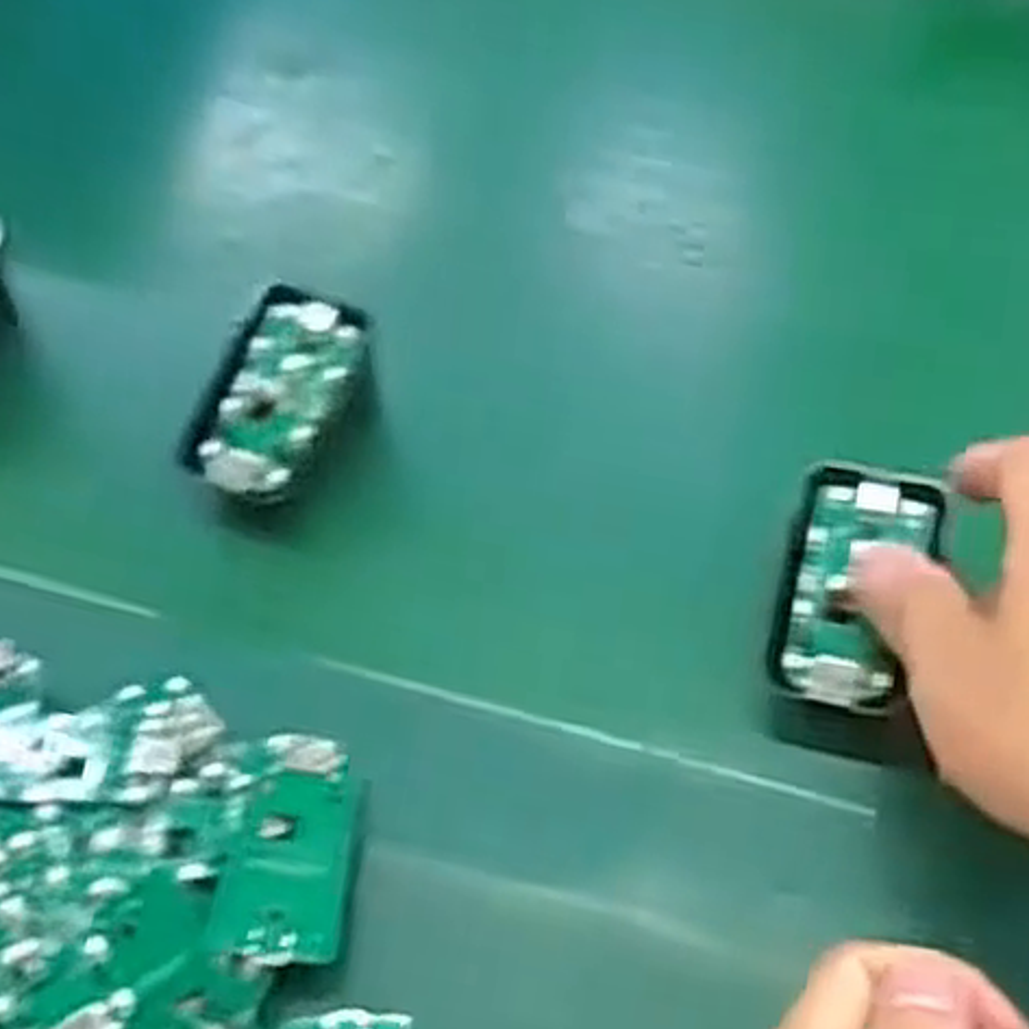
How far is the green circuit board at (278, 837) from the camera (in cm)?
40.3
